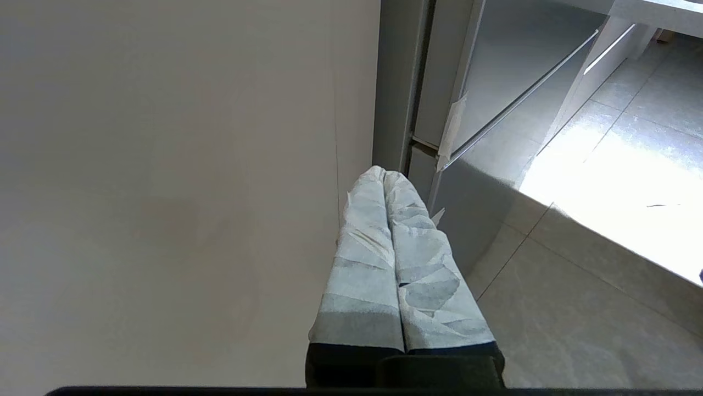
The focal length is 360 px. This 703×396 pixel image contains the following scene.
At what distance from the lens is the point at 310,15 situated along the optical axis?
23.1 cm

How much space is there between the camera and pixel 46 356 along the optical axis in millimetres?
221

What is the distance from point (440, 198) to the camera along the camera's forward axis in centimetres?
52.7
